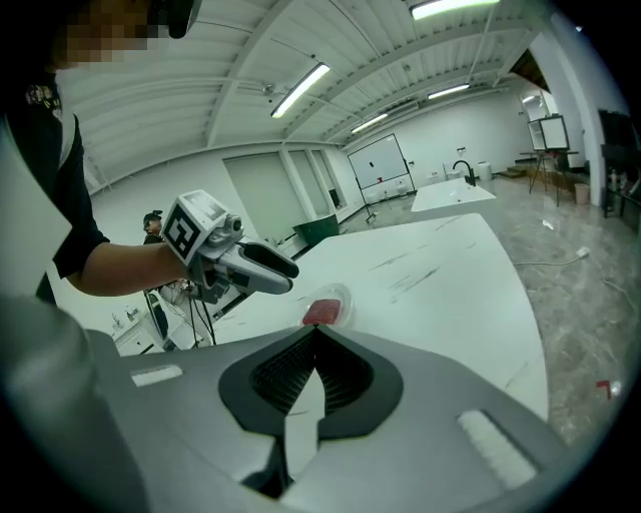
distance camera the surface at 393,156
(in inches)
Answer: 114.7
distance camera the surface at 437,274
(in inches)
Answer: 10.2
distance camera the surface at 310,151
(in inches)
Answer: 167.0
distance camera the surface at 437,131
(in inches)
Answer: 128.1
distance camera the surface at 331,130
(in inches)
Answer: 164.7
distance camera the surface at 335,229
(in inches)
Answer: 140.8
